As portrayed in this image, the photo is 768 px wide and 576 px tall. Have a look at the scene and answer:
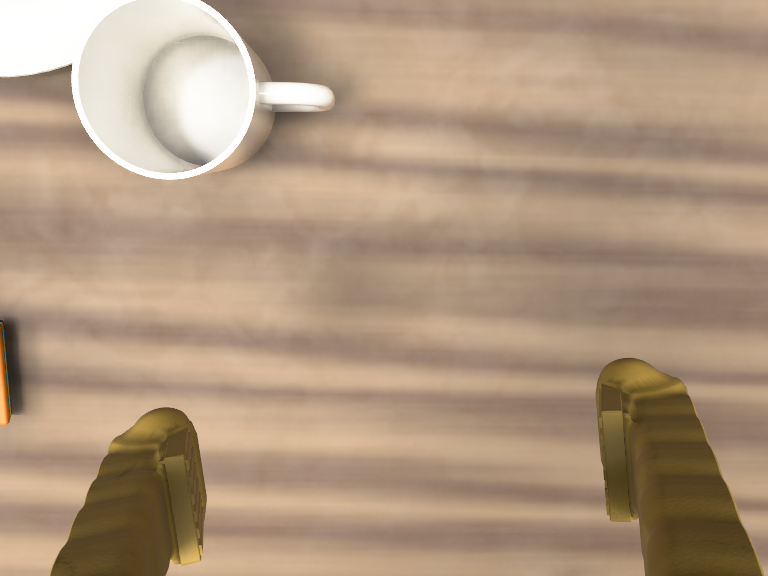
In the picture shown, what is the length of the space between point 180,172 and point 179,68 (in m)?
0.11

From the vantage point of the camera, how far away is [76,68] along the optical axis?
0.31 m

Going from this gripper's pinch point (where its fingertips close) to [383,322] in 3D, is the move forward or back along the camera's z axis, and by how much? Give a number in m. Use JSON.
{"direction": "forward", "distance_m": 0.212}

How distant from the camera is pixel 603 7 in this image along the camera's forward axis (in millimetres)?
406

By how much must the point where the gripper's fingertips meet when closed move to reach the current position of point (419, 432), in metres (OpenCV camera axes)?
(0.019, 0.046, 0.228)

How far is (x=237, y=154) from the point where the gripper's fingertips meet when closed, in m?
0.19

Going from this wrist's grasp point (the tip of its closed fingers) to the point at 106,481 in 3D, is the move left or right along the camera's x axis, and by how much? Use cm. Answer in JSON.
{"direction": "left", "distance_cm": 8.0}

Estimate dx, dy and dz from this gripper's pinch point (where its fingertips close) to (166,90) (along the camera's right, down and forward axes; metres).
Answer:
(-0.135, -0.170, 0.174)

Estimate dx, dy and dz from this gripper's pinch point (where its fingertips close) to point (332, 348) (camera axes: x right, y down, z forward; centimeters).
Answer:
(-3.9, -1.2, 21.4)

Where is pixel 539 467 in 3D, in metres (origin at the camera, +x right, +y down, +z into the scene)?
(0.107, 0.124, 0.463)

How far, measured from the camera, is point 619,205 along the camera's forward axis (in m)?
0.43

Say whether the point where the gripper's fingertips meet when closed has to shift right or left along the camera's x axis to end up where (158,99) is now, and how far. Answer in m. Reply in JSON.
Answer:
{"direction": "left", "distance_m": 0.140}

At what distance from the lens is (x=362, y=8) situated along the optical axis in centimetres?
40.2

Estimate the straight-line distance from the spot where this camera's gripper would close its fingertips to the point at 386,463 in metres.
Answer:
0.24

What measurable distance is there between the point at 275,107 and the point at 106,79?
0.297 feet

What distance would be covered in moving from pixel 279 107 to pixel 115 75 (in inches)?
3.48

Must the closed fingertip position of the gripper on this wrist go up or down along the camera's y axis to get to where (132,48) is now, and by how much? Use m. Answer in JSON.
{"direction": "up", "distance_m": 0.181}

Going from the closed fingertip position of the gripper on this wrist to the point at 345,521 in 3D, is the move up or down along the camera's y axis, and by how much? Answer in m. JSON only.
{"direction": "down", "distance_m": 0.110}

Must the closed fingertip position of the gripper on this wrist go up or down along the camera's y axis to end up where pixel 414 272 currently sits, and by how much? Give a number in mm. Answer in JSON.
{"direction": "up", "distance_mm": 62}

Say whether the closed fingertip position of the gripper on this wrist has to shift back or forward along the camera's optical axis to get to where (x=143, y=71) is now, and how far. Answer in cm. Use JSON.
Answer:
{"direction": "forward", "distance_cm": 16.4}
